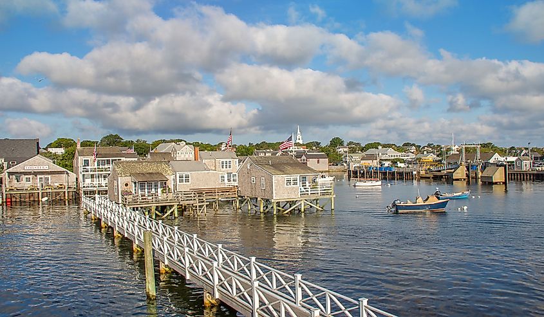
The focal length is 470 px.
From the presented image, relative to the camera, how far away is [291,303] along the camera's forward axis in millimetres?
15547

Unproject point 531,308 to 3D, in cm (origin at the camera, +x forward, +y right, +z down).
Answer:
(2131, 1179, 685)

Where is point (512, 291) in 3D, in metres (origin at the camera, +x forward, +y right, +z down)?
(23.73, 12.15, 6.74)

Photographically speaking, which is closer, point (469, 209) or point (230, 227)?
point (230, 227)

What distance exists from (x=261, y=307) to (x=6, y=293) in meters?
15.9

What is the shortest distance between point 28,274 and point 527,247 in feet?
110

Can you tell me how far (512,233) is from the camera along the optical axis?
129ft

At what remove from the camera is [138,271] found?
28.7 meters

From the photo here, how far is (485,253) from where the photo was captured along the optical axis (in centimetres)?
3183

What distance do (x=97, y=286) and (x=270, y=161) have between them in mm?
33595

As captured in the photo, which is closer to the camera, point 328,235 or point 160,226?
point 160,226

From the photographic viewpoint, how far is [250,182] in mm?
55750

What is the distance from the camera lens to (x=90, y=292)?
2445cm

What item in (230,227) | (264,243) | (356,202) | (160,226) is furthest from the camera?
(356,202)

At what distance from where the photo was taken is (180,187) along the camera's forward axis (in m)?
59.4

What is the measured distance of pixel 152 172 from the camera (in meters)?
57.1

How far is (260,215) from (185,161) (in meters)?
16.2

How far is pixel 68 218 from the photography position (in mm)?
52750

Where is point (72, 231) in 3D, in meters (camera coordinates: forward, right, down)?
(44.06, -18.75, 6.83)

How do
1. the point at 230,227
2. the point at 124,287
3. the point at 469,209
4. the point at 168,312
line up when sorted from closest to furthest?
the point at 168,312, the point at 124,287, the point at 230,227, the point at 469,209

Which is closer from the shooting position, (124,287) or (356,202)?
(124,287)

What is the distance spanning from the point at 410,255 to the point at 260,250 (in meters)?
10.5

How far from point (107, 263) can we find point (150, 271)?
381 inches
